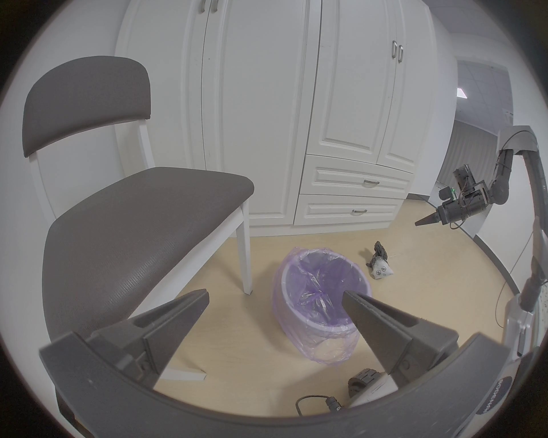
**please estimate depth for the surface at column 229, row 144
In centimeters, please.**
50.2 centimeters.

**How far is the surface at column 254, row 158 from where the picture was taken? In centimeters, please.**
54.9 centimeters.

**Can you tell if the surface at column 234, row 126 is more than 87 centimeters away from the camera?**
No.

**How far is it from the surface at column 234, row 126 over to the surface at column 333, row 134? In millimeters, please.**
389 millimeters.

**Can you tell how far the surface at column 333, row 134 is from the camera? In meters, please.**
0.529 meters.

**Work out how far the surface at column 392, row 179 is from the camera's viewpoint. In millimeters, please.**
692 millimeters.

